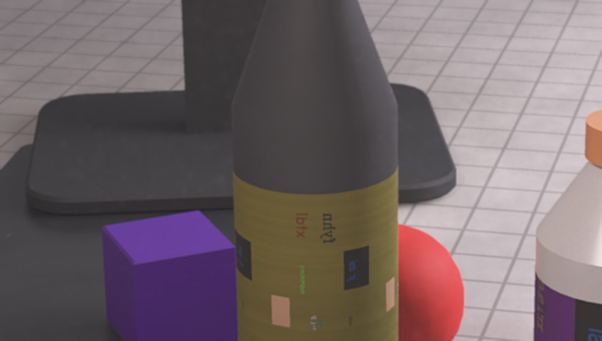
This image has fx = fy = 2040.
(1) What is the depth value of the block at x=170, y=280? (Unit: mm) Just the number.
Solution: 849
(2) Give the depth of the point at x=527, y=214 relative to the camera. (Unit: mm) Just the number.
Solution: 1008
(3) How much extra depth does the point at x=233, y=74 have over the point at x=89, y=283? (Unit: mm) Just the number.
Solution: 152
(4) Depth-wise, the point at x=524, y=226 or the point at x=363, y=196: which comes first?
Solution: point at x=363, y=196
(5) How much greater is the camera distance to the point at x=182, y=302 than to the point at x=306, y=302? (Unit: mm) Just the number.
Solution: 126
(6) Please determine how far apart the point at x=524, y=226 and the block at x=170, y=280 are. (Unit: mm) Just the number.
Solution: 220
